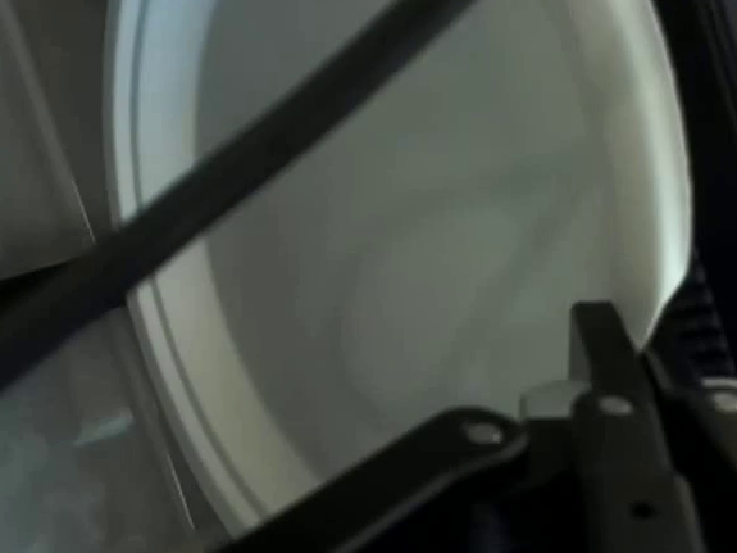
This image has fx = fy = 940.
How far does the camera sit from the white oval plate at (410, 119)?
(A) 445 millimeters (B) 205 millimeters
B
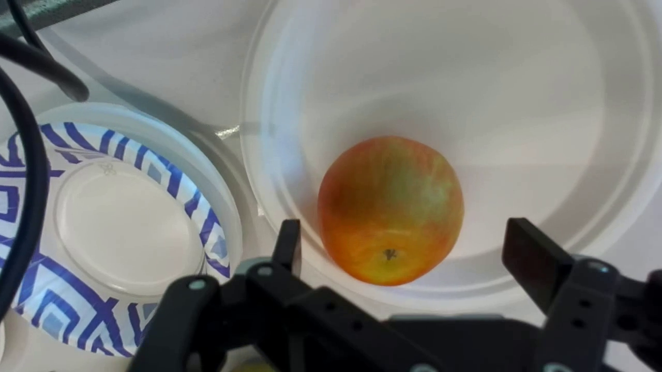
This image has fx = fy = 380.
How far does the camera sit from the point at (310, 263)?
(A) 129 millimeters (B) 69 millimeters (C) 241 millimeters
C
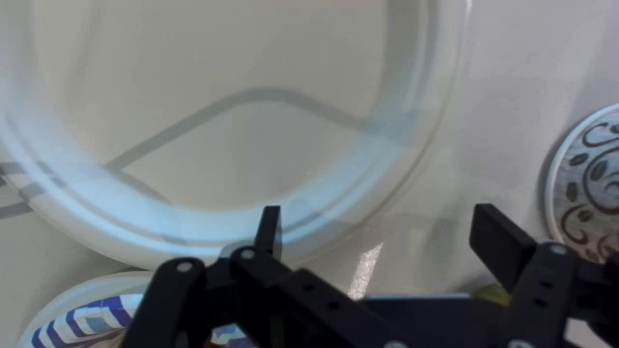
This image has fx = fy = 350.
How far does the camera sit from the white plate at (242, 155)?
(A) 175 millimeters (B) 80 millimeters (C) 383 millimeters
A
